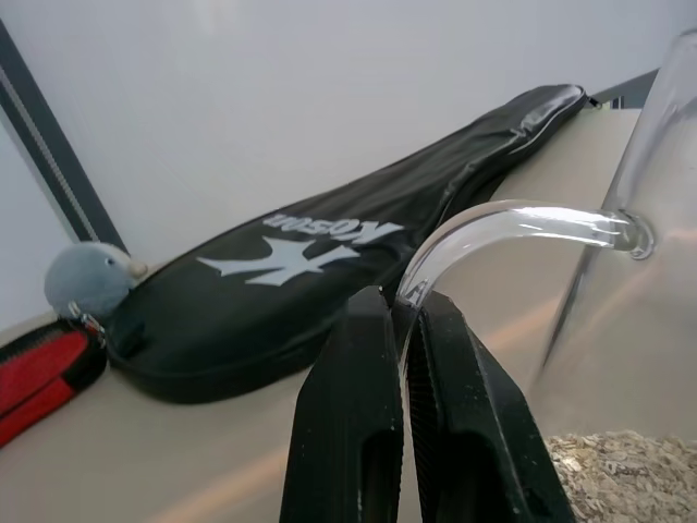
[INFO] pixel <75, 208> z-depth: 58.7 centimeters
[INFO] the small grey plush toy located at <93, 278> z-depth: 34.2 centimeters
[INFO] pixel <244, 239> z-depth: 39.9 centimeters
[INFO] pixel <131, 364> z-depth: 26.7 centimeters
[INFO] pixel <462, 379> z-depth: 6.5 centimeters
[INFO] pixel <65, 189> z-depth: 57.8 centimeters
